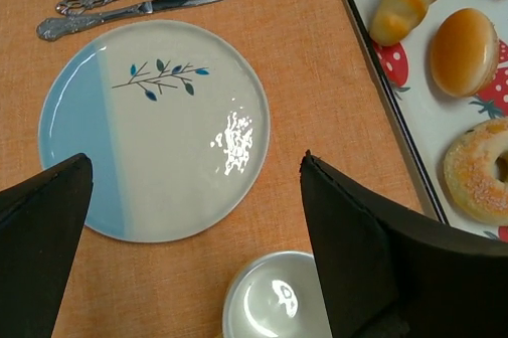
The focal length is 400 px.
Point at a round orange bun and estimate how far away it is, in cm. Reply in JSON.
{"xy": [464, 49], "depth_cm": 34.3}
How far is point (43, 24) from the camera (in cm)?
39.7
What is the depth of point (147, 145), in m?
0.355
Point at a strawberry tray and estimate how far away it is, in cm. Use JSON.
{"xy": [428, 119], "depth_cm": 36.6}
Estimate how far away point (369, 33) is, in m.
0.378
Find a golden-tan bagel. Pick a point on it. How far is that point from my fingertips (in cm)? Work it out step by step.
Where the fingertips would meet: at (195, 164), depth: about 14.9 cm
Golden-tan bagel: at (488, 167), depth: about 31.7 cm
Forward = object depth - fingertip depth = 31.7 - 14.9 = 16.8 cm
Right of the fingertips: about 23.1 cm
Down from the fingertips: about 2.2 cm
Straight-line distance = sqrt(forward^2 + right^2 + down^2) = sqrt(16.8^2 + 23.1^2 + 2.2^2) = 28.6 cm
